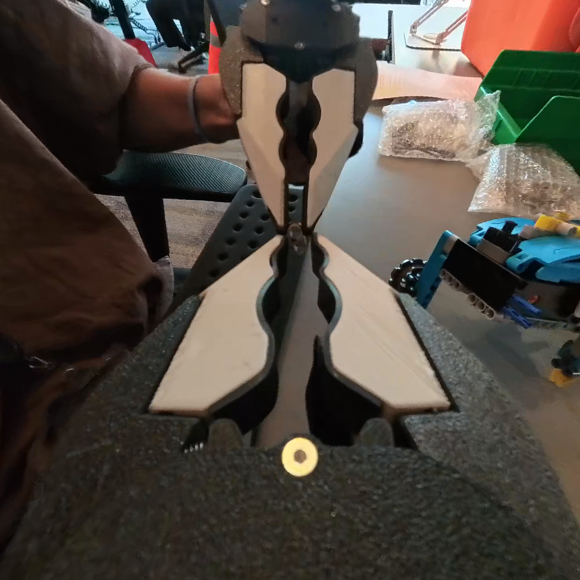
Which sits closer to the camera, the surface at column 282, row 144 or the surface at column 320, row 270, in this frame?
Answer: The surface at column 320, row 270
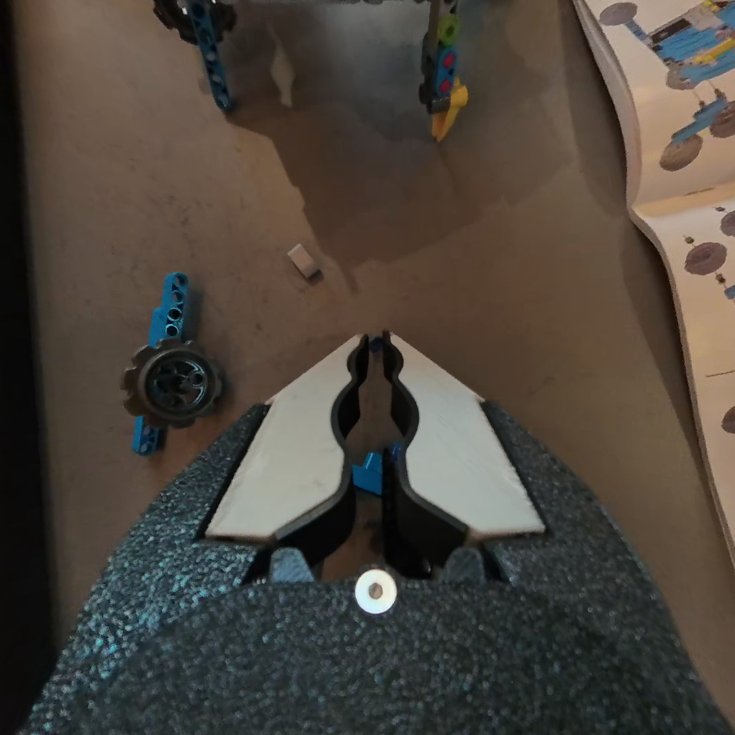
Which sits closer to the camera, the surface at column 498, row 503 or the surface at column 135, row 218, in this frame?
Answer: The surface at column 498, row 503
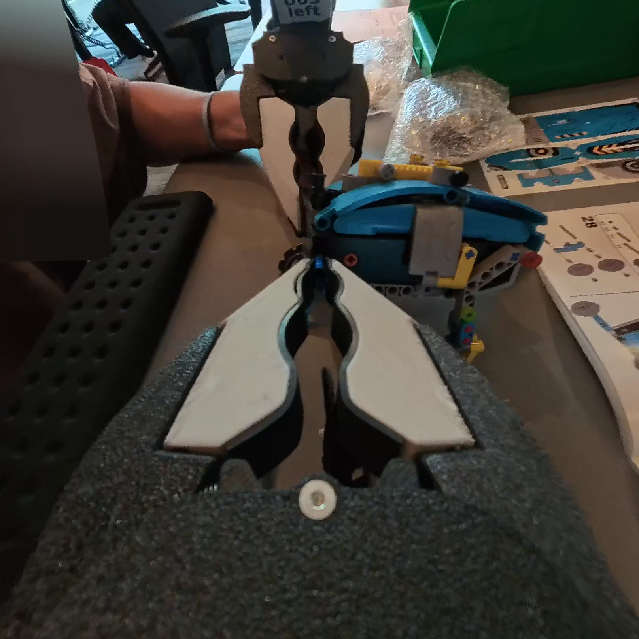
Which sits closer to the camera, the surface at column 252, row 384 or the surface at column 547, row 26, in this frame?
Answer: The surface at column 252, row 384
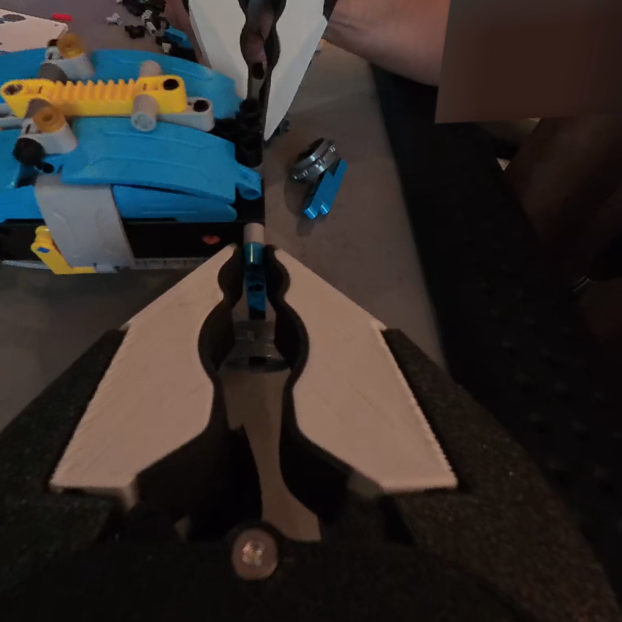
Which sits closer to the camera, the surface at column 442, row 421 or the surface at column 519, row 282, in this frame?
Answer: The surface at column 442, row 421
